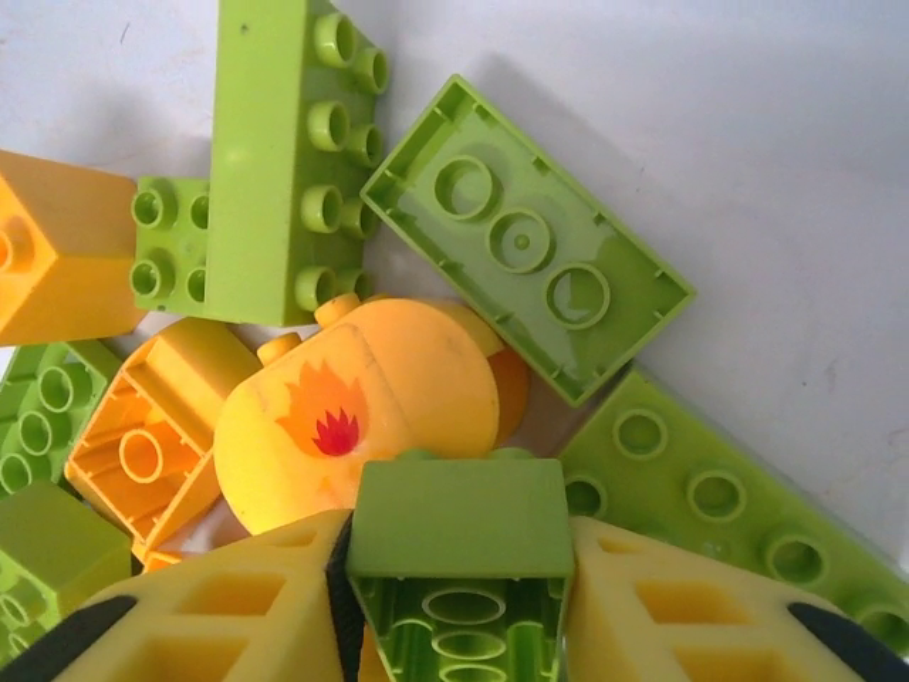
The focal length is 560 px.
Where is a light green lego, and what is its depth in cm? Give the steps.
Pixel: (462, 533)
Opposite edges: (347, 565), (573, 565)
Size in pixels = 573 - 347 = 226 px
Real size ~ 3.0 cm
Depth = focal length * real size / size in pixels = 560 * 3.0 / 226 = 7.4 cm
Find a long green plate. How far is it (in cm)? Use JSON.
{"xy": [712, 496], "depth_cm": 9.8}
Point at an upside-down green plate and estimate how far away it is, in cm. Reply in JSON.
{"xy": [526, 235], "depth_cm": 11.5}
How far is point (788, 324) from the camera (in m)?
0.109
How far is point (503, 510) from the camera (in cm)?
7.9
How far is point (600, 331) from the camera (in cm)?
11.1
